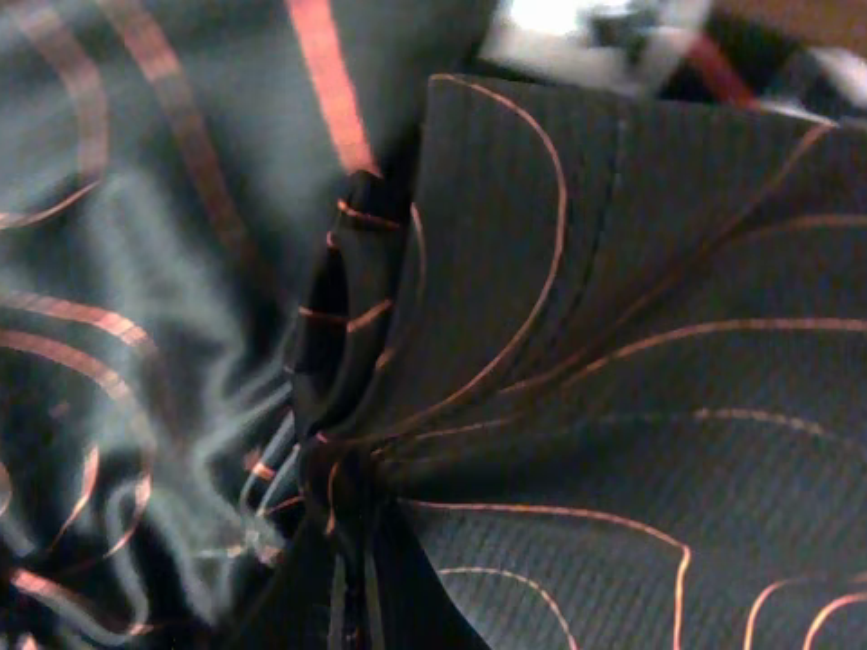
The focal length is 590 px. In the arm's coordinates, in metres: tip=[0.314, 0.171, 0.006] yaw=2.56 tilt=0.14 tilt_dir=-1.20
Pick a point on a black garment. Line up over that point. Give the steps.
Black garment: at (526, 470)
Going straight down, the gripper lands at: (356, 501)
Gap right in the picture ≈ 0.029 m
Gap up in the picture ≈ 0.008 m
Picture right, in the arm's axes = (cos(yaw), sin(yaw)) = (cos(2.56), sin(2.56)) = (-0.836, 0.549)
Picture up, in the arm's axes = (-sin(yaw), cos(yaw)) = (-0.549, -0.836)
Move = gap right * picture right + gap up * picture up = 0.029 * (-0.836, 0.549) + 0.008 * (-0.549, -0.836) = (-0.029, 0.009) m
Target = tip + move = (0.314, 0.171) + (-0.029, 0.009) = (0.285, 0.180) m
Distance to move = sqrt((-0.029)^2 + 0.009^2) = 0.030 m
Already lined up (within 0.02 m)? 0.030 >= 0.02, so no
